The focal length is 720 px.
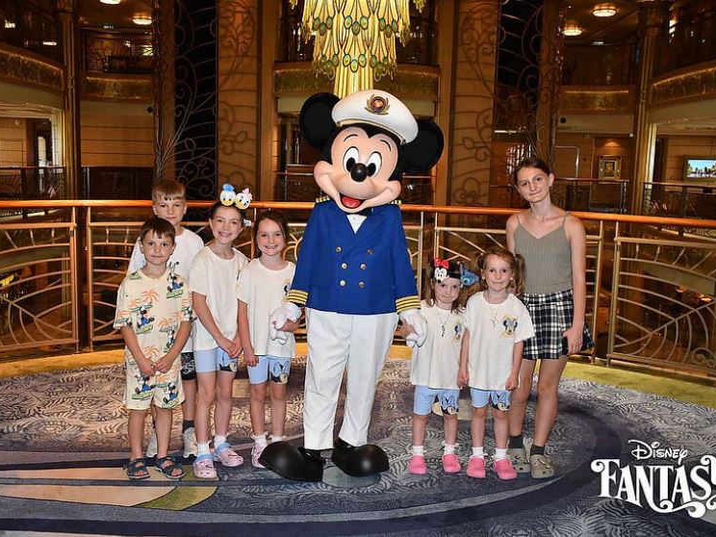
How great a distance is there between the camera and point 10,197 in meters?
12.8

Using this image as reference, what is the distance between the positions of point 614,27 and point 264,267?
50.0 feet

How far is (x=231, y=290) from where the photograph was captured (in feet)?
9.74

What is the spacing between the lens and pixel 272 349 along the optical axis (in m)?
2.95

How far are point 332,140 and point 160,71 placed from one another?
3064 mm

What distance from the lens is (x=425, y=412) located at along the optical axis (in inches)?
116

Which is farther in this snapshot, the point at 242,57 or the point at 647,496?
the point at 242,57

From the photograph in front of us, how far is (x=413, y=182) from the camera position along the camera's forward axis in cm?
1228

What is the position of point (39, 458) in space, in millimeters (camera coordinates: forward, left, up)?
(3033, 1332, -796)

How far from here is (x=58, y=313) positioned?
9.82 meters

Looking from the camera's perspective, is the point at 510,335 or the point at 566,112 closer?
the point at 510,335

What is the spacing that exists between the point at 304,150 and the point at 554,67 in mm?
9163

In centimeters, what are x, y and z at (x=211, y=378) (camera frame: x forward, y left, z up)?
(295, 60, -45)

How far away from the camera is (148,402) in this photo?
277 cm

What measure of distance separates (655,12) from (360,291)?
1324 cm

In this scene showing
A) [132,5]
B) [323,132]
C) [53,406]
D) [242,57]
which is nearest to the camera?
[323,132]

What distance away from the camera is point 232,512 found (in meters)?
2.56

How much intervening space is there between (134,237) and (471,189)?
6.16 meters

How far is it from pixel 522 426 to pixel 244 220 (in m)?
1.47

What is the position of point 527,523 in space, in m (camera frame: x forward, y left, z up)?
(2.54, -0.60, -0.90)

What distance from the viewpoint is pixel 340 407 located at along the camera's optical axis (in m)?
3.81

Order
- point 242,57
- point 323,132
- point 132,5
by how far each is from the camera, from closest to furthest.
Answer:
point 323,132, point 242,57, point 132,5

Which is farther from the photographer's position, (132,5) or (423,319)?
(132,5)
